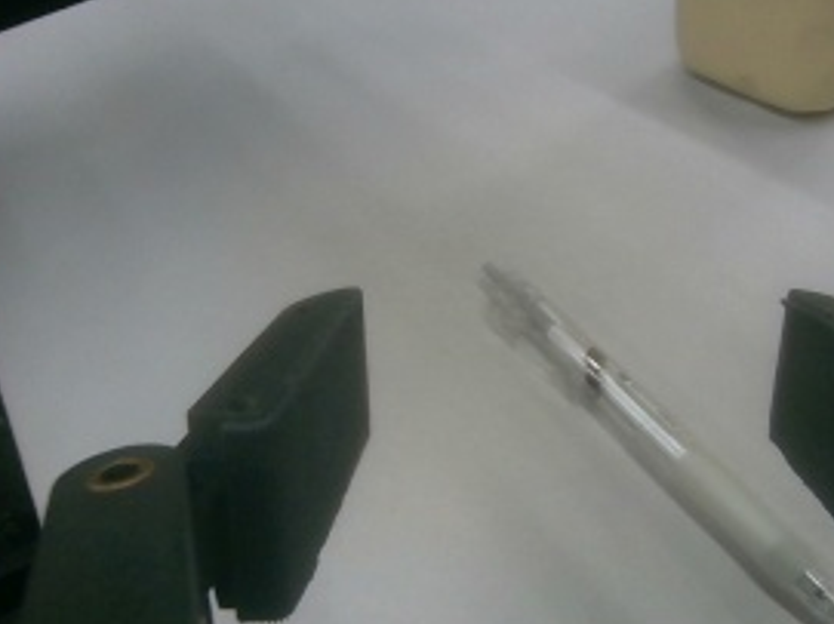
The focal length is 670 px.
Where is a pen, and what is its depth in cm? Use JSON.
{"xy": [770, 554], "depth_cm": 16.0}
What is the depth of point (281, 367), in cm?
7.7
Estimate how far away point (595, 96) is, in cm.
30.5
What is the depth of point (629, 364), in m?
0.208
